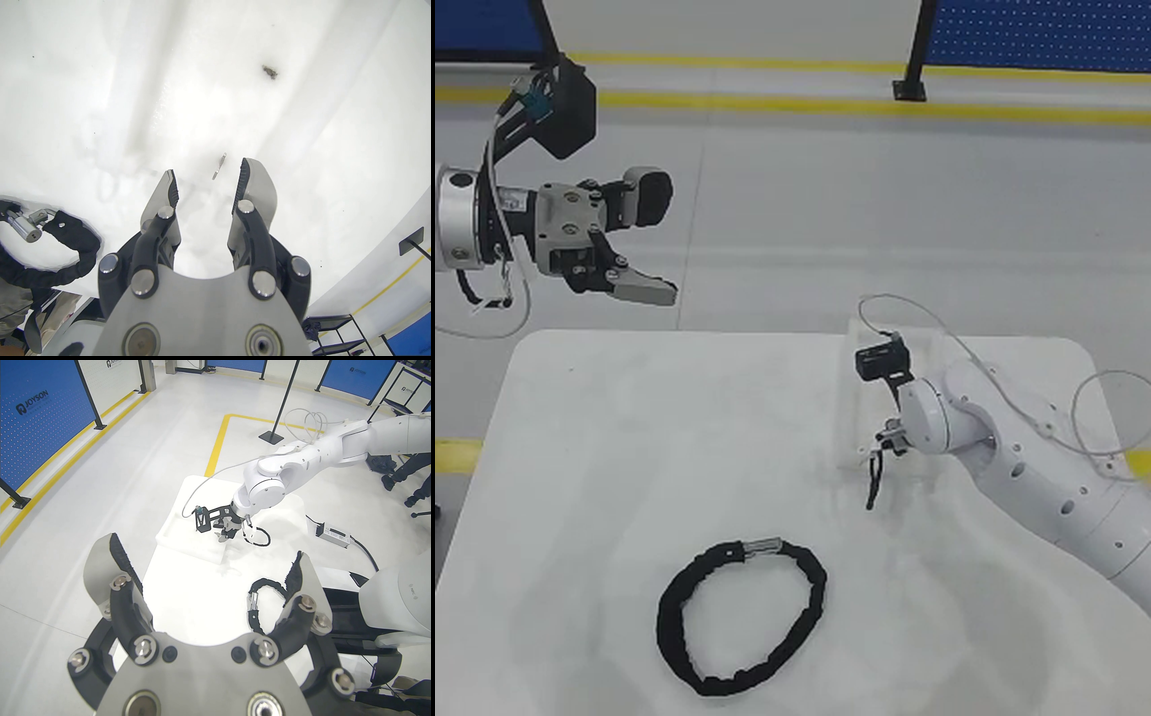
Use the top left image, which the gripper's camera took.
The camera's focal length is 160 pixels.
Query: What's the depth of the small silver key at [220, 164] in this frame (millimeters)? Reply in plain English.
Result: The distance from the camera to the small silver key at [220, 164] is 178 mm.
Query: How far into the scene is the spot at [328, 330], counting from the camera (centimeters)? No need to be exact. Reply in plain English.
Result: The estimated depth of the spot at [328, 330] from the camera is 199 cm.
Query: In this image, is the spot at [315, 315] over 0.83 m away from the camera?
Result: Yes
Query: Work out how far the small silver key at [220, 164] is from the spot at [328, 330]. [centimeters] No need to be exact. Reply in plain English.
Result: The direct distance between the small silver key at [220, 164] and the spot at [328, 330] works out to 336 cm.
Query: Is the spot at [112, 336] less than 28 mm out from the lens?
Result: No
